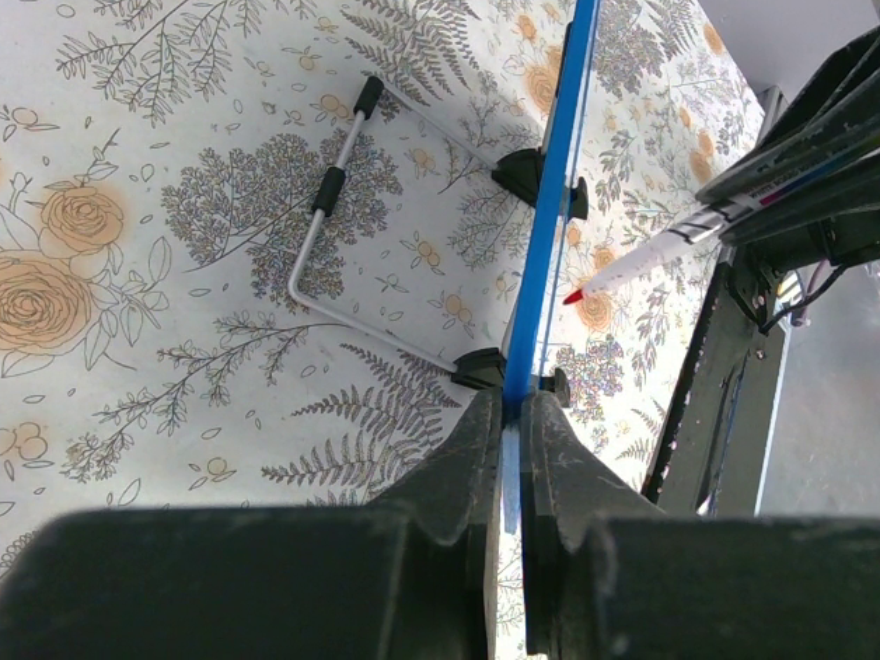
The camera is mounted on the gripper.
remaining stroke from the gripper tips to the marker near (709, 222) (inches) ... 2.8
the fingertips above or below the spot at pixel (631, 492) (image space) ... above
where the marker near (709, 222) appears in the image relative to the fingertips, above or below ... above
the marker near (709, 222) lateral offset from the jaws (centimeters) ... right by 6.1
